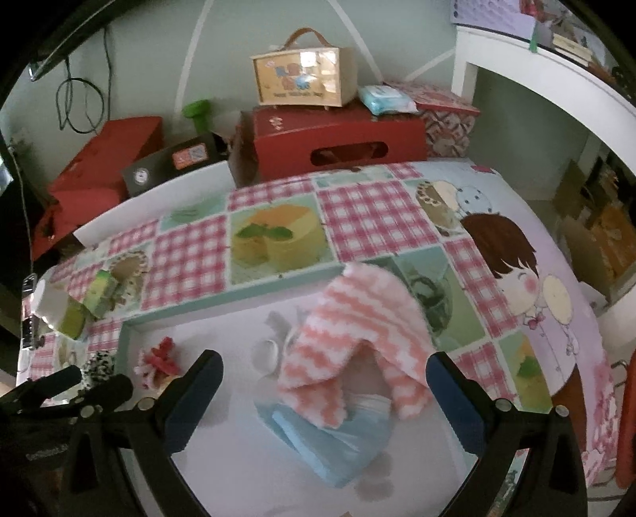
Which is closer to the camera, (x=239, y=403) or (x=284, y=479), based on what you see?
(x=284, y=479)

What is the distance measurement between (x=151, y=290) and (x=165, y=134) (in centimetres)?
51.4

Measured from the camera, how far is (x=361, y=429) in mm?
145

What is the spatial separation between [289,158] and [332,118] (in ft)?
0.38

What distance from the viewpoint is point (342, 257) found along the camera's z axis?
253 mm

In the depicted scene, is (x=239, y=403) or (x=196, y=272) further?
(x=196, y=272)

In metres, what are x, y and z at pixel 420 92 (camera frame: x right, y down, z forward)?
(0.235, -0.450, 0.419)

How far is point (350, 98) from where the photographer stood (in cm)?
40.1

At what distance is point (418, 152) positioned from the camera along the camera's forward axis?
1.358 ft

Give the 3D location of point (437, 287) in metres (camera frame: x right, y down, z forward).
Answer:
(0.116, 0.007, 0.227)

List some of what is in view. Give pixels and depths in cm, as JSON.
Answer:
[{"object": "striped cloth", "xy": [358, 342], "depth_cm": 14.5}]

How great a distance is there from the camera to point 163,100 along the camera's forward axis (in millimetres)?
396

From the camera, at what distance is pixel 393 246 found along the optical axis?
0.26 meters

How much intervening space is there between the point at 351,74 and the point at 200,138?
0.32 metres

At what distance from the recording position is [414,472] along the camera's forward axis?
0.448 feet

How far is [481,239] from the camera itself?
0.25 meters

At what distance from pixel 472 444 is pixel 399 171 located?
1.187ft

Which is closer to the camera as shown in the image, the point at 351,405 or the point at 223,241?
the point at 351,405
